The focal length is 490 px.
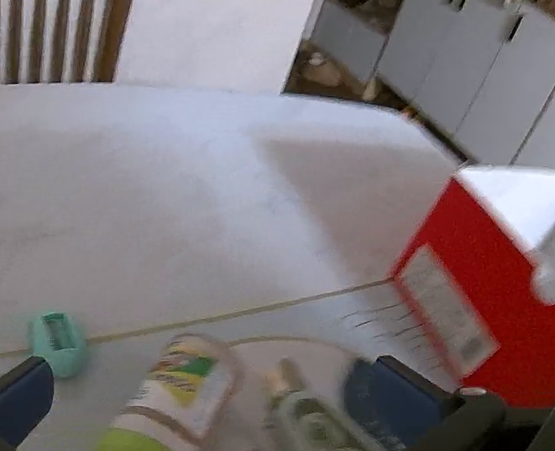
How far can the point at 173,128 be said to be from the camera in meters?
0.443

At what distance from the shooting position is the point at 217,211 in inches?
14.85

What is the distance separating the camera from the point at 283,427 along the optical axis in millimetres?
251

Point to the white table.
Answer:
(21, 201)

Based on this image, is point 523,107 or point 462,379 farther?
point 523,107

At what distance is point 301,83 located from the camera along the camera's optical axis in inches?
102.98

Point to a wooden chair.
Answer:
[34, 10]

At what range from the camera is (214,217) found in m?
0.371

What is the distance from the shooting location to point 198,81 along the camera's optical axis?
1.252 meters

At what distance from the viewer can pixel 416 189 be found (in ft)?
1.719

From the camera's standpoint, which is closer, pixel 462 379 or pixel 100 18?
pixel 462 379

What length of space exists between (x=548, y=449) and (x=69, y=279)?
0.895 ft

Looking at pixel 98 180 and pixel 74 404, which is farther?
pixel 98 180

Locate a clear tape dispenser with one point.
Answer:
(316, 430)

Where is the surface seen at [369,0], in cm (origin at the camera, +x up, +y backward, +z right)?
(131.8, -265.8, 57.2)

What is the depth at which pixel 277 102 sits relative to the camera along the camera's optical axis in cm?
56.0

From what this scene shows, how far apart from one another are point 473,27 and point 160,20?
1.604 meters

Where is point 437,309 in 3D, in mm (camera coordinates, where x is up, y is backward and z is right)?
(-61, -352, 122)

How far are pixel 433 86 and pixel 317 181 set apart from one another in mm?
2083

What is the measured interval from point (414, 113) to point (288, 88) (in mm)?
675
